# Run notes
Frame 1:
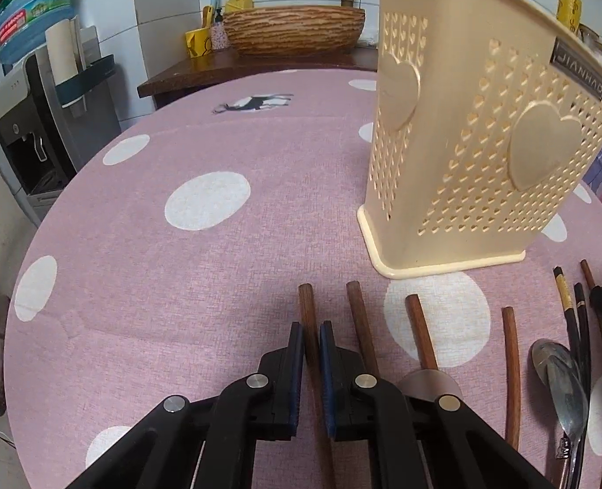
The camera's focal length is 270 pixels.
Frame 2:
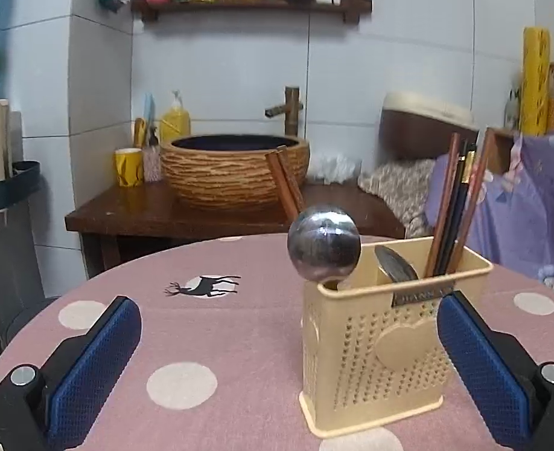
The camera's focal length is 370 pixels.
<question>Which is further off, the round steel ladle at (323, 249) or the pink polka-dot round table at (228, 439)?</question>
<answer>The pink polka-dot round table is further away.</answer>
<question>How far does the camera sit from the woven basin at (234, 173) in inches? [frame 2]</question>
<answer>Somewhere near 30.9 inches.</answer>
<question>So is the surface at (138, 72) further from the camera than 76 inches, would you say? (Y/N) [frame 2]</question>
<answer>N.</answer>
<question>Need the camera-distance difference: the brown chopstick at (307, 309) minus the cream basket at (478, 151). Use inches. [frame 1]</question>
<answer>Around 2.1 inches, I think.</answer>
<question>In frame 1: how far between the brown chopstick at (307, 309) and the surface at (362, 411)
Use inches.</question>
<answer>About 2.9 inches apart.</answer>
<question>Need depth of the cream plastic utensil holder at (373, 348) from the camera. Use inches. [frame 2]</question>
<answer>Somewhere near 9.9 inches.</answer>
